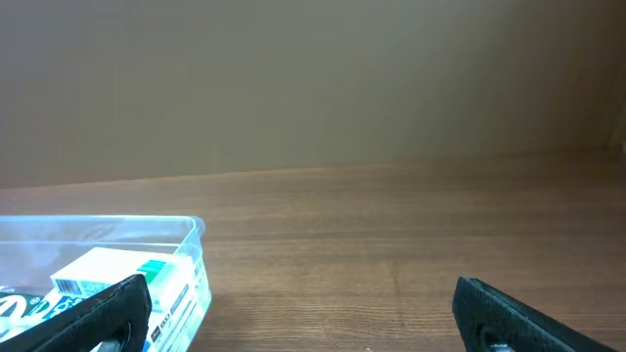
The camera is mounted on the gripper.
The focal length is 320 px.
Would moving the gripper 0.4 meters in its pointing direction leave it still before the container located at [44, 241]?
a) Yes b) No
b
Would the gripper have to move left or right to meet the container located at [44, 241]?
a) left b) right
a
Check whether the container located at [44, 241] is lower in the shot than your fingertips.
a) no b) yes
a
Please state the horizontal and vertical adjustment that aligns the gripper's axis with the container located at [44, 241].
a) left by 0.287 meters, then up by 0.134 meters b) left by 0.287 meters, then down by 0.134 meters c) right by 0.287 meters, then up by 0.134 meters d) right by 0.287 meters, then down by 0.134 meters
b
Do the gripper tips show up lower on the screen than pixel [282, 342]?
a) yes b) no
b
